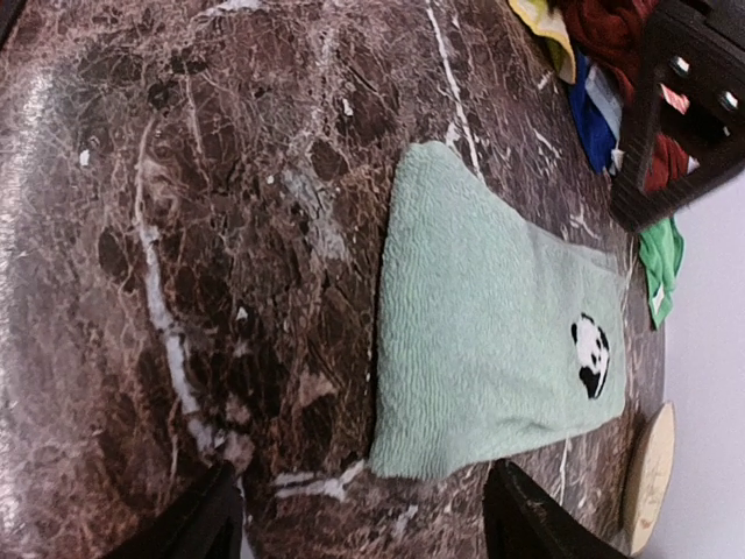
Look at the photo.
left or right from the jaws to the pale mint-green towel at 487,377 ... right
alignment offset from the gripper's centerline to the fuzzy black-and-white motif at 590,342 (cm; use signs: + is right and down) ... (14.6, 4.6)
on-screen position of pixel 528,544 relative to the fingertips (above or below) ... below
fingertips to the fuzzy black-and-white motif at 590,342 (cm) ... 19.8
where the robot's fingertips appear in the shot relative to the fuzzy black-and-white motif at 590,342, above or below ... below
